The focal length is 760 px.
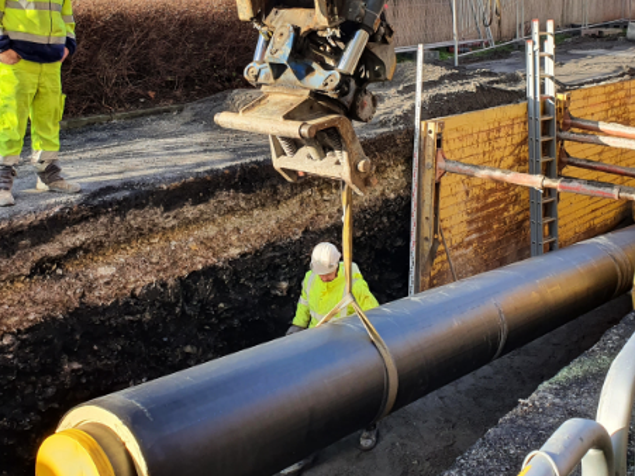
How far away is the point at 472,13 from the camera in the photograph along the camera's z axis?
16891 mm

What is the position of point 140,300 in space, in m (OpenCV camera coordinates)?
(-1.31, 0.46, 5.61)

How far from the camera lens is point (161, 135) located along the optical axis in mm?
8426

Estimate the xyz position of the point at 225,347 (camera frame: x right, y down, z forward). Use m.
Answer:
(-0.75, 0.89, 6.21)

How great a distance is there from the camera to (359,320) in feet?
12.2

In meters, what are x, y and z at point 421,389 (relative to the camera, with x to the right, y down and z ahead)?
(0.53, 0.77, 3.90)

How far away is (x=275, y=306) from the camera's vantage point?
22.0 ft

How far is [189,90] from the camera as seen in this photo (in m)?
10.2

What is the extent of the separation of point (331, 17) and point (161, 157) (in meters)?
4.34

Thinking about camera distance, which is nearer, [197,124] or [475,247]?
[475,247]

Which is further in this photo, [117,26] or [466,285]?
[117,26]

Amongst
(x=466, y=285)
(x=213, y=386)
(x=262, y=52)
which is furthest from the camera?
(x=466, y=285)

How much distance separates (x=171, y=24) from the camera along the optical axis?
389 inches

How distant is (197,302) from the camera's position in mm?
6037

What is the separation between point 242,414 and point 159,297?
116 inches

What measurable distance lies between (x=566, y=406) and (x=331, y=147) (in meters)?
1.61

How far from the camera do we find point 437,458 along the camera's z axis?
5.61 metres

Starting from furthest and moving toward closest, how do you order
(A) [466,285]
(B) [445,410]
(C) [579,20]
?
(C) [579,20] → (B) [445,410] → (A) [466,285]

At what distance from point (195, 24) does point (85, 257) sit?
17.9ft

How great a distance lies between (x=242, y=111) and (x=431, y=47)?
1316 cm

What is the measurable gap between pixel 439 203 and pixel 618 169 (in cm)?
185

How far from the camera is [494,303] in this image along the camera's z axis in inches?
177

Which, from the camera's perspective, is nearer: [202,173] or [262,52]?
[262,52]
